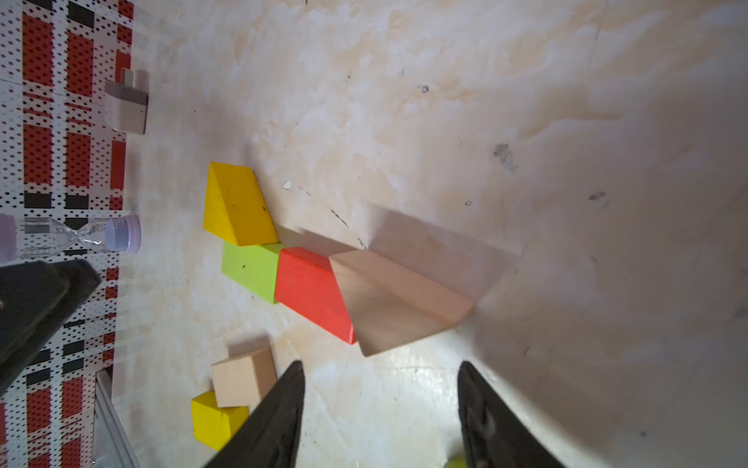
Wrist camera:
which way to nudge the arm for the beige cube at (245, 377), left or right Left
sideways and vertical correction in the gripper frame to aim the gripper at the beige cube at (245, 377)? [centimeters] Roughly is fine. 9 centimeters to the left; 7 centimeters down
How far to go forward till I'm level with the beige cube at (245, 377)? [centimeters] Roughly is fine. About 5 centimeters
